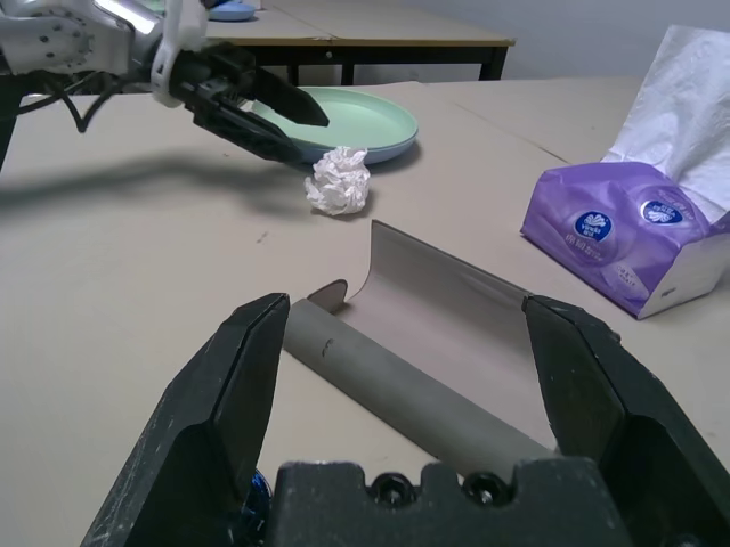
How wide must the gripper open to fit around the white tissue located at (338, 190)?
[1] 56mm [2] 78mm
1
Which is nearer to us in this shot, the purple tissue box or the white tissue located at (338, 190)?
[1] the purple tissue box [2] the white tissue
1
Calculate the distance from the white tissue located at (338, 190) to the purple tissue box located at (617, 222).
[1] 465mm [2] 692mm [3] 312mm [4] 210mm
4
